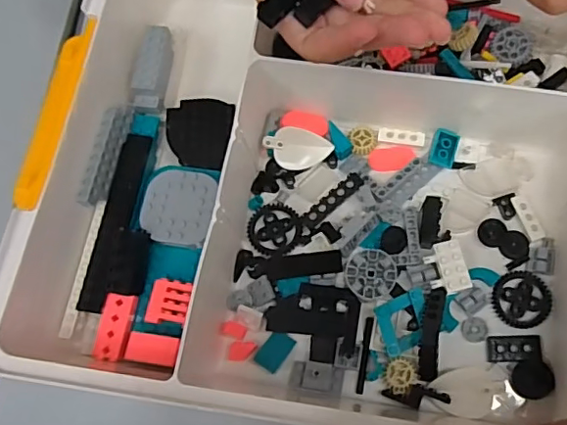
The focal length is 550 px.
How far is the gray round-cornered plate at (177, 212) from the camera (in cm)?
34.0
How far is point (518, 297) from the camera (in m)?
0.341
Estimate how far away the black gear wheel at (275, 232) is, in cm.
35.9
